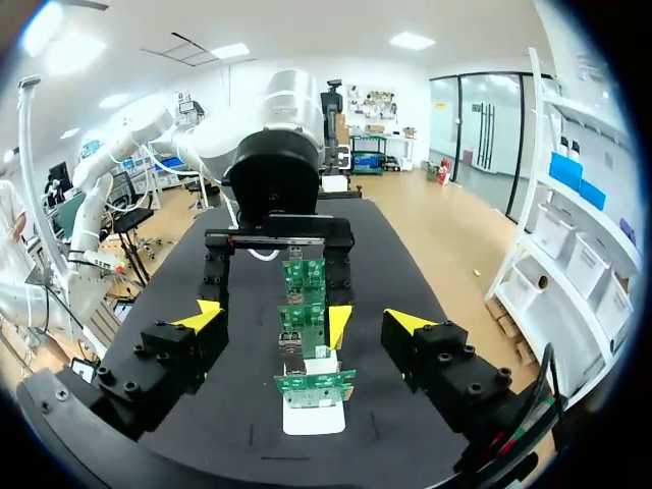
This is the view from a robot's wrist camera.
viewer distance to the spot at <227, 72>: 9 feet
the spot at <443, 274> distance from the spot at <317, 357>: 5 feet
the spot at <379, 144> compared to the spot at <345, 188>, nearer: the spot at <345, 188>
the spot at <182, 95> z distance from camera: 9 feet
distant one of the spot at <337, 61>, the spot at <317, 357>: the spot at <337, 61>
